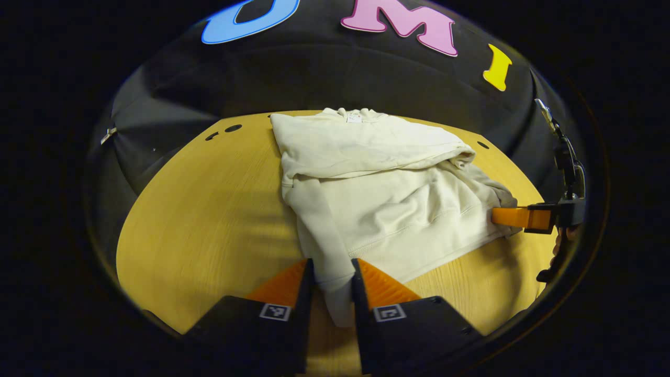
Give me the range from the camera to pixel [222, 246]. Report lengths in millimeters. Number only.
145
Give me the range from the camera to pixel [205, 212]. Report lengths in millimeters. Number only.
177
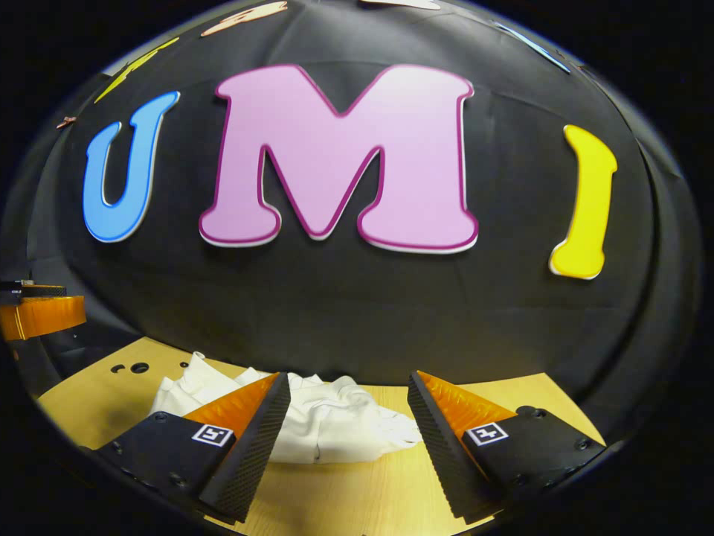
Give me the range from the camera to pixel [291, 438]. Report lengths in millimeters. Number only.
261
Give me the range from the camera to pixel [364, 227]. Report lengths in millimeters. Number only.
274
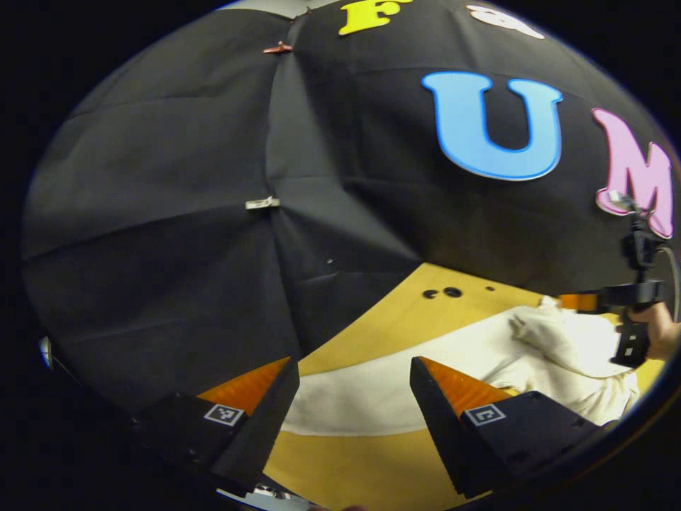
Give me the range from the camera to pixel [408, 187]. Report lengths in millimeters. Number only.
557
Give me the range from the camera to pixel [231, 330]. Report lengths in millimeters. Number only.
618
